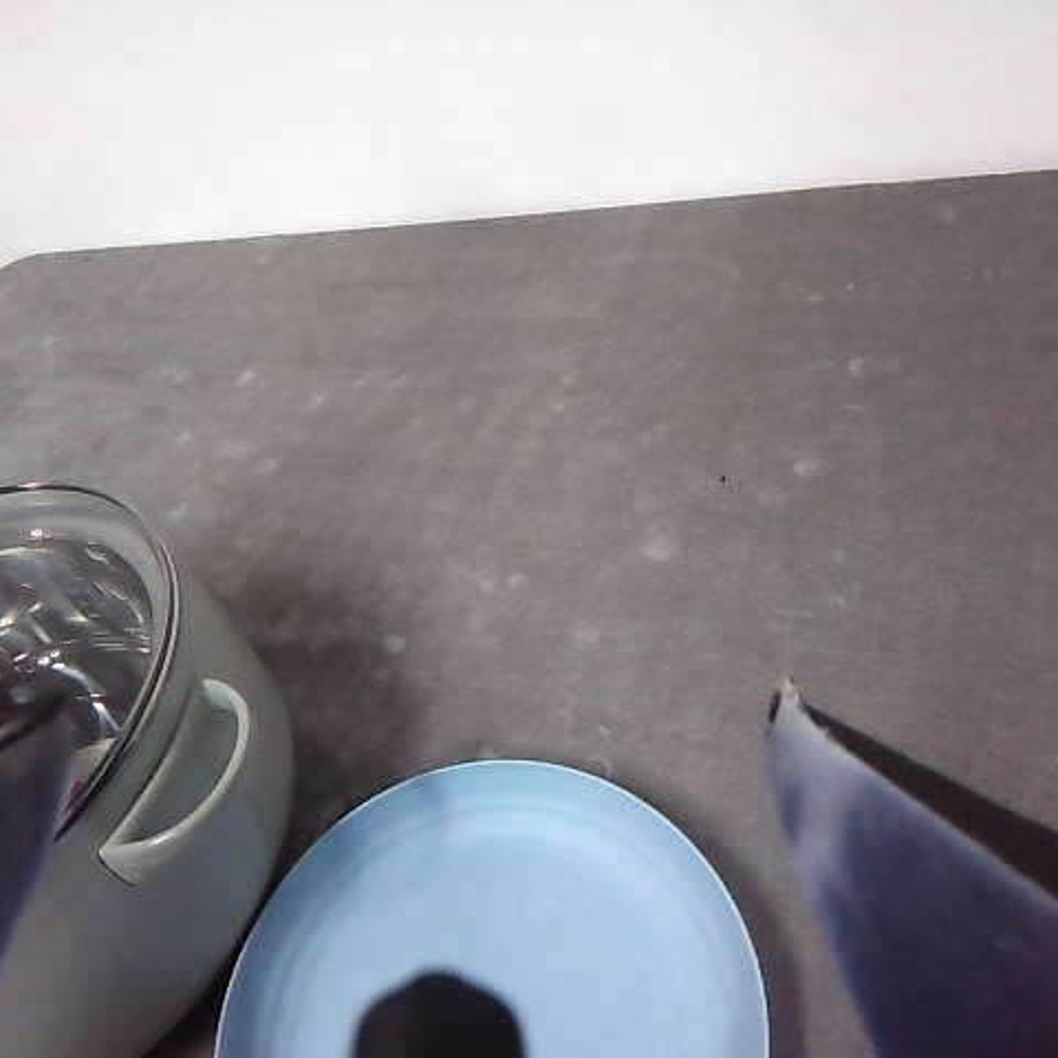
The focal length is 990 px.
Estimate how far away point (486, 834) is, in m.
0.424
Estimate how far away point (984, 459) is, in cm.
48.6
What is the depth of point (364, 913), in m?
0.418
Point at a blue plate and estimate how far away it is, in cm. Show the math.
Pixel: (530, 880)
Edges: (265, 909), (735, 909)
Size in the image = 735 − 265 = 470 px
Physical size ≈ 18.5 cm
Distance = focal length × physical size / size in the image = 990 × 18.5 / 470 = 39.0 cm
